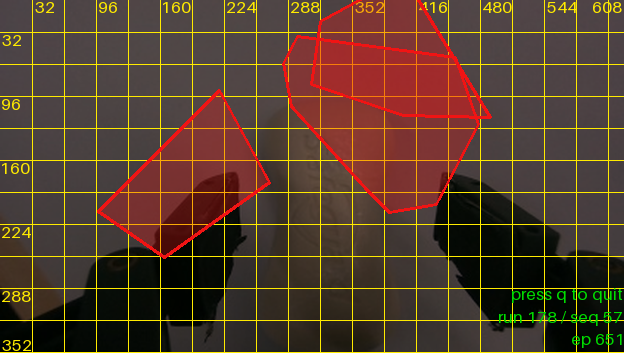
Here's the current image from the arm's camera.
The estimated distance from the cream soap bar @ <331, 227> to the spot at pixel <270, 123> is two inches.
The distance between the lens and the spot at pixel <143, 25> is six inches.
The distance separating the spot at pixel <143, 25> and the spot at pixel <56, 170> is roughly three inches.
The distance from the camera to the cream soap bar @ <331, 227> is four inches.
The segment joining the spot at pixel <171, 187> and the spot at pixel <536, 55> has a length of seven inches.
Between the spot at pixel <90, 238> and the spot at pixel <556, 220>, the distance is eight inches.
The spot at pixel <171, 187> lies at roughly six inches from the camera.
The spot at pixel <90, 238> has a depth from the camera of five inches.
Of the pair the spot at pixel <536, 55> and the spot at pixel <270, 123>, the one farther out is the spot at pixel <536, 55>.
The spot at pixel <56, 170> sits six inches from the camera.
